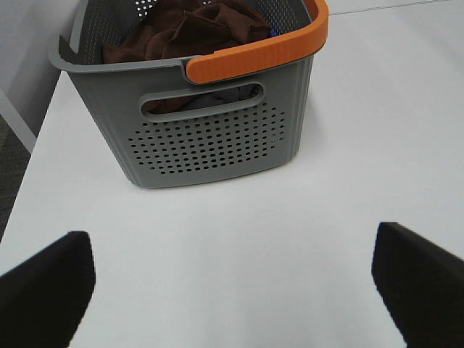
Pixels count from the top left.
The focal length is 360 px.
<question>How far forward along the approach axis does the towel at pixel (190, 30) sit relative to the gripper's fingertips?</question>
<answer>Approximately 40.3 cm.</answer>
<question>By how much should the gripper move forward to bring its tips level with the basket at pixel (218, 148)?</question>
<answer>That'd be 27.7 cm.</answer>
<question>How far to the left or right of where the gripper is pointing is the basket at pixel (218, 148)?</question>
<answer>From here, 0.9 cm to the left.</answer>
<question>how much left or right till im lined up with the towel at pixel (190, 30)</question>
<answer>My estimate is 4.7 cm to the left.</answer>
